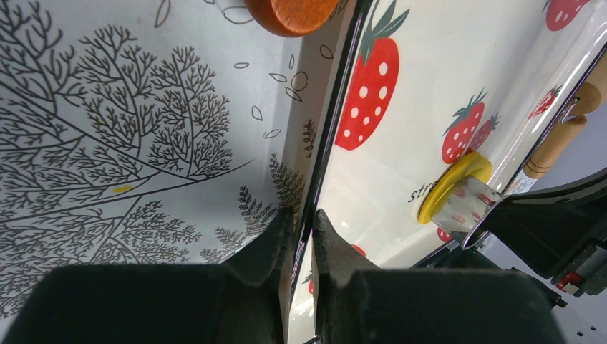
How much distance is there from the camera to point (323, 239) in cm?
10.1

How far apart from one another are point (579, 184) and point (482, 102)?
103mm

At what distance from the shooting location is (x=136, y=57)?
75mm

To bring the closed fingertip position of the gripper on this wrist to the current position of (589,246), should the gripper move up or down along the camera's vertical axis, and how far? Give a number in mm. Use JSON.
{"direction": "down", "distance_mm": 31}

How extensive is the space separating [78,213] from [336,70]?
95 mm

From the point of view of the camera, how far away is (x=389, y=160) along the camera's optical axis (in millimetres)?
180

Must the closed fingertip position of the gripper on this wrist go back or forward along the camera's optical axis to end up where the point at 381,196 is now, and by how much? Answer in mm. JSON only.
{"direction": "forward", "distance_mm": 51}

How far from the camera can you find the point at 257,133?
0.11 m

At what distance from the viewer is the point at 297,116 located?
0.391ft

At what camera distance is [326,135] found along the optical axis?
0.12 metres

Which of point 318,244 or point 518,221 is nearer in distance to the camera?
point 318,244

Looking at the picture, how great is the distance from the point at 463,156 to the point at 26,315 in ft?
0.91

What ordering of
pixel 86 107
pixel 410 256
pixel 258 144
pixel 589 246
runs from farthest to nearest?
pixel 410 256, pixel 589 246, pixel 258 144, pixel 86 107

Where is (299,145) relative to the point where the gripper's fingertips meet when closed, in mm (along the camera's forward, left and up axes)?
(-20, 0, 31)

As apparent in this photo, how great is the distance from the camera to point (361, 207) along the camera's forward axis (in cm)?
19.3

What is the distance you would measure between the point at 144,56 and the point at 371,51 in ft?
0.27

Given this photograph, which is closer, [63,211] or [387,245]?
[63,211]

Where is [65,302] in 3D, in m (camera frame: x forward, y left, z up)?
(0.032, 0.025, -0.013)

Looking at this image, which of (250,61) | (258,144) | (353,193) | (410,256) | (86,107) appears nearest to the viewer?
(86,107)

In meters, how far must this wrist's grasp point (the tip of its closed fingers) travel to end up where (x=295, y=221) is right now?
0.005

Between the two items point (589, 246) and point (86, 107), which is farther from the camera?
point (589, 246)

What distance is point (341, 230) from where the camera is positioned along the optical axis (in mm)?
194

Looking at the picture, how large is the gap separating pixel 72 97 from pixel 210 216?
0.06m

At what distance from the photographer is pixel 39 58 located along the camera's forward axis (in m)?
0.06

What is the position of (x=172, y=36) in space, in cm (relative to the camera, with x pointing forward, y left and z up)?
(7.7, 3.3, 3.5)

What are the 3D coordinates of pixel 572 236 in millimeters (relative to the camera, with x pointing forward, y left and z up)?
(223, -196, -45)

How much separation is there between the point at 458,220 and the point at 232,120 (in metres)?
0.23
